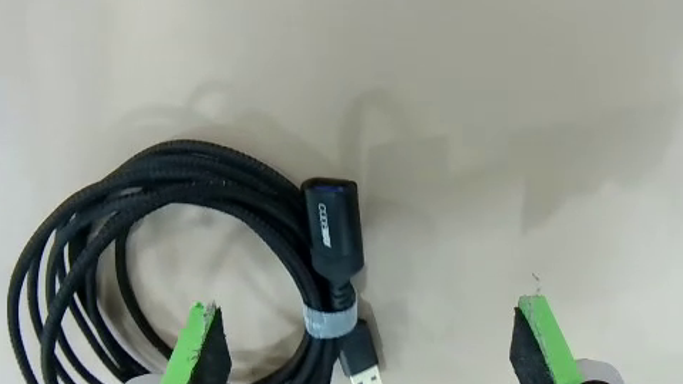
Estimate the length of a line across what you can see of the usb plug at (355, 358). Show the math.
True size ≈ 1.4 cm
Endpoints: (340, 363), (376, 353)
Size in the image = √((376 − 340)² + (363 − 353)²) = 37 px
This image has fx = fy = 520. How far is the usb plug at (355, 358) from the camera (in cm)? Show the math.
Depth = focal length × true size ÷ size in the image = 520 × 1.4 ÷ 37 = 19.7 cm
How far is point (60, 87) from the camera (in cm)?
16.9
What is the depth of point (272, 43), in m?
0.16
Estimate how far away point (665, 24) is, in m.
0.15
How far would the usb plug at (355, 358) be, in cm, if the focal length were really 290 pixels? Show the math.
Depth = focal length × true size ÷ size in the image = 290 × 1.4 ÷ 37 = 11.0 cm
